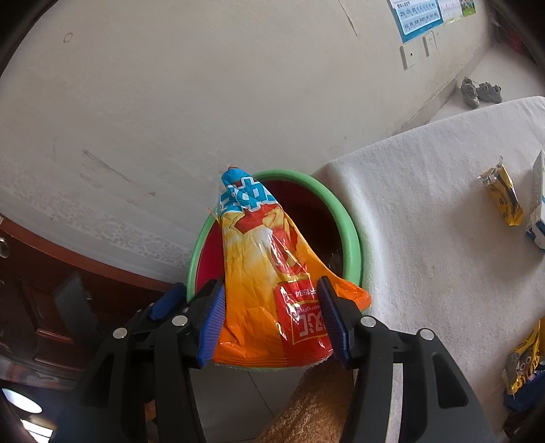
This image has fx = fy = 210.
Q1. I'd like the distance from the camera to pixel (383, 268). (in centimetres) Tell me briefly.
A1. 17.9 cm.

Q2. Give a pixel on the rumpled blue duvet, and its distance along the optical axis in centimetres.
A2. I can't spot any rumpled blue duvet.

Q3. Where in the image do you see the orange snack bag, and how far from the camera (in centimetres)?
A3. (262, 272), 11.0 cm

